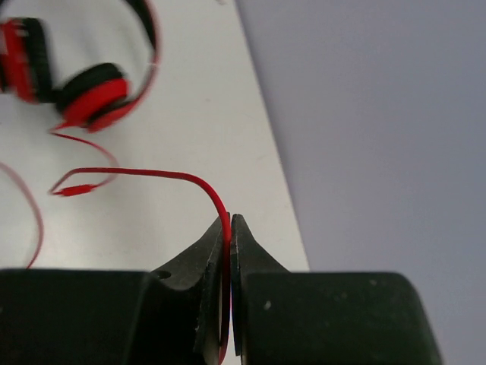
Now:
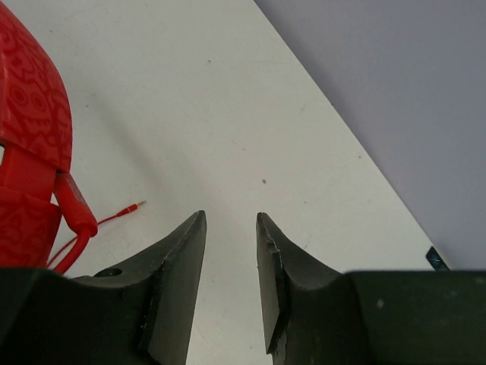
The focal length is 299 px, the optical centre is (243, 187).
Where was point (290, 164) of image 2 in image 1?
[237, 195]
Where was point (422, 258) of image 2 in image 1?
hidden
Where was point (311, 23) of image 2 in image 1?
[284, 103]
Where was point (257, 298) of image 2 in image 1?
hidden
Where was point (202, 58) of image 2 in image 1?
[202, 97]
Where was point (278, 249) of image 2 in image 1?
on the gripper
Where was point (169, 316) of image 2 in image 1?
on the gripper
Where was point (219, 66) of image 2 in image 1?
[212, 107]
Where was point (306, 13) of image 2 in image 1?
[283, 94]
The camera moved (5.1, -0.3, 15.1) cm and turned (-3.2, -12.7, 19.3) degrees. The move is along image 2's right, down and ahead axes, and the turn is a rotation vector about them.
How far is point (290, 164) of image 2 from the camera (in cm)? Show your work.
Same point in image 1: (237, 195)
Lens distortion: small
Corrected for the turn = (237, 195) rotated by (3.2, 12.7, -19.3) degrees = (303, 169)
Shift in x = 303 - 290 = 13 px
Pixels from centre = 303 - 243 = 60 px
Depth = (focal length * move right - pixels from centre * move ahead) / shift = (299 * 5.1 - 60 * 15.1) / 13 = (1524.9 - 906) / 13 = 618.9 / 13 = 47.6 cm
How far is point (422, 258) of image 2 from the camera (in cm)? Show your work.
Same point in image 1: hidden, so can't triangulate
Estimated depth ~ 51.2 cm
